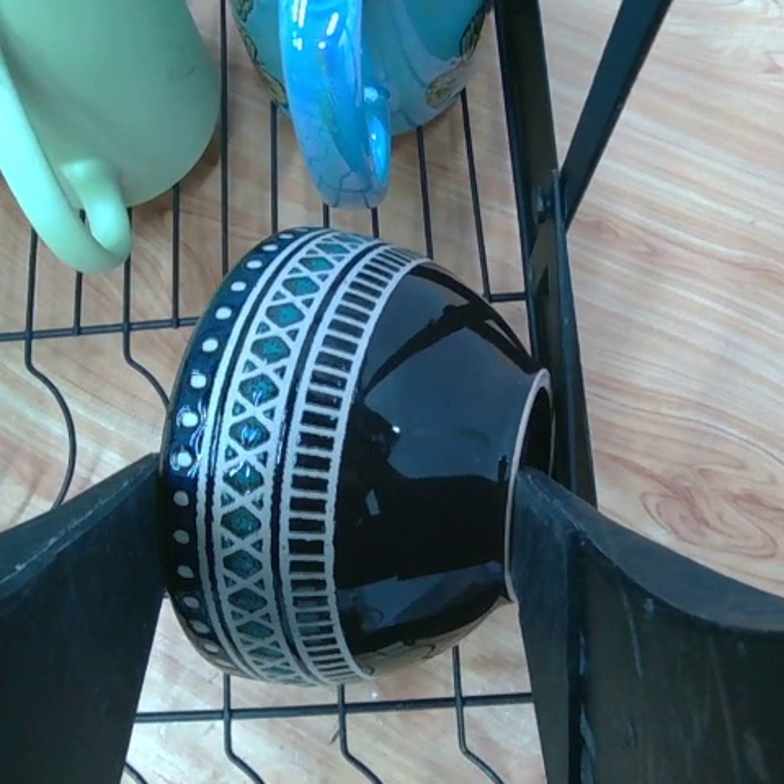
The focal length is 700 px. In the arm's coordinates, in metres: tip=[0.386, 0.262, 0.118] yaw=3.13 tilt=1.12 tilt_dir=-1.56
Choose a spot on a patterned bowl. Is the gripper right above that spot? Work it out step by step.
Patterned bowl: at (358, 425)
Spot straight below the gripper: (340, 472)
Error right in the picture ≈ 0.006 m
Error up in the picture ≈ 0.005 m
Picture right, in the arm's axes = (cos(yaw), sin(yaw)) = (cos(3.13), sin(3.13)) = (-1.000, 0.012)
Picture up, in the arm's axes = (-sin(yaw), cos(yaw)) = (-0.012, -1.000)
Move = error right * picture right + error up * picture up = 0.006 * (-1.000, 0.012) + 0.005 * (-0.012, -1.000) = (-0.006, -0.005) m
Target = tip + move = (0.386, 0.262) + (-0.006, -0.005) = (0.380, 0.257) m
Length of the move = sqrt((-0.006)^2 + (-0.005)^2) = 0.008 m
Lined up (within 0.02 m)? 0.008 < 0.02, so yes
